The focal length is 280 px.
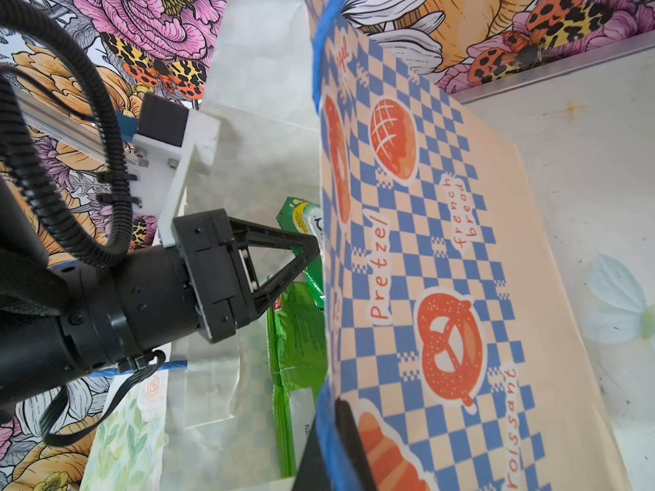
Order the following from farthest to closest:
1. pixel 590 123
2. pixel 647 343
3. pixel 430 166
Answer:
pixel 590 123 → pixel 647 343 → pixel 430 166

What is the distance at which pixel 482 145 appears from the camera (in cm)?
21.7

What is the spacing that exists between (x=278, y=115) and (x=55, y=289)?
0.175 meters

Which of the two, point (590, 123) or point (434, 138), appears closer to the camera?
point (434, 138)

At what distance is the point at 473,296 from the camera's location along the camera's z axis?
15.6cm

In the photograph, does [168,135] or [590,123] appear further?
[590,123]

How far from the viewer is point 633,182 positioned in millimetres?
285

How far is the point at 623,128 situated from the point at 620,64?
8.3 centimetres

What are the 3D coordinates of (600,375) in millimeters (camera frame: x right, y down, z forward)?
(259, 115, 249)

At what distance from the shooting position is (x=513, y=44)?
37.7cm

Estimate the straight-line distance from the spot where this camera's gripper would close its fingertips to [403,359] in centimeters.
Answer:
4.2

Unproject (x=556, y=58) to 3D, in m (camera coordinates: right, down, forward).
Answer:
(0.316, -0.240, 0.386)

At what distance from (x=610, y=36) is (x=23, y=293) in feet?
1.959

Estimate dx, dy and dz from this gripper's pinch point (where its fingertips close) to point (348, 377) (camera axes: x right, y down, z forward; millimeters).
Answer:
(7, -10, 7)

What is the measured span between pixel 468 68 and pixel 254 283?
17.23 inches

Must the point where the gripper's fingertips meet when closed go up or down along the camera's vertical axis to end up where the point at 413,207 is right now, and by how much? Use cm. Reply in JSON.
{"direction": "up", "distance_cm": 7.4}

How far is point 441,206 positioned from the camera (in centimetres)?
16.3

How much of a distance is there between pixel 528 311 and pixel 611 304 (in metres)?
0.161

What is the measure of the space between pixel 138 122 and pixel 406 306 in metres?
0.185

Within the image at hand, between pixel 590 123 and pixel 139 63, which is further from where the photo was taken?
pixel 139 63

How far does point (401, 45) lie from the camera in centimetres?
39.7

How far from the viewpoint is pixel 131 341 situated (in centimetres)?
14.5

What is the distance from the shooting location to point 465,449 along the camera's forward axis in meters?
0.121

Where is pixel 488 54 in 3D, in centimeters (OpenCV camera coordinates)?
(22.4, -24.8, 39.2)

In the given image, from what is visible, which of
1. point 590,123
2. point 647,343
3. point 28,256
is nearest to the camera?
point 28,256

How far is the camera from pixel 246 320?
0.504 ft

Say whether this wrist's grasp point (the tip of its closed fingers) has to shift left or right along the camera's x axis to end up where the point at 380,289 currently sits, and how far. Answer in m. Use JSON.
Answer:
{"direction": "right", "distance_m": 0.023}
